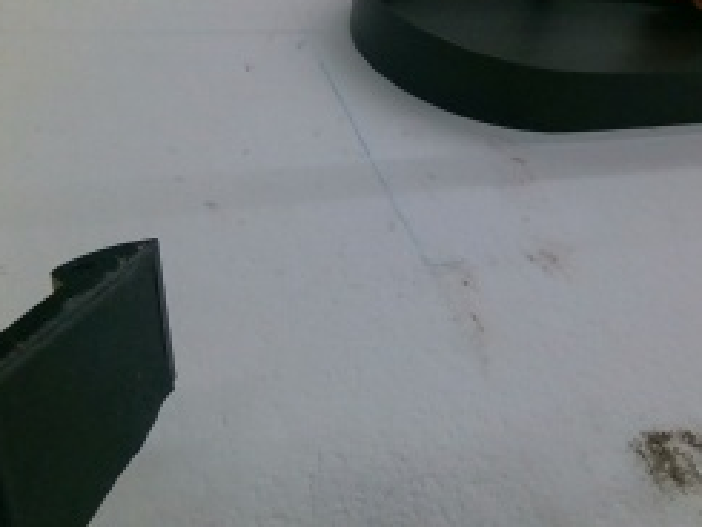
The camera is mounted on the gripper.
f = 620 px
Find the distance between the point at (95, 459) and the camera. About 7.4 centimetres.
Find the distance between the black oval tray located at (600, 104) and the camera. About 27.0 centimetres.
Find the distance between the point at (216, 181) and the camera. About 22.3 centimetres.
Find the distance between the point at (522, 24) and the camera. About 35.2 centimetres.
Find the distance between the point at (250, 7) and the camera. About 32.7 centimetres.
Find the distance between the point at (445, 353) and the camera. About 18.2 centimetres.
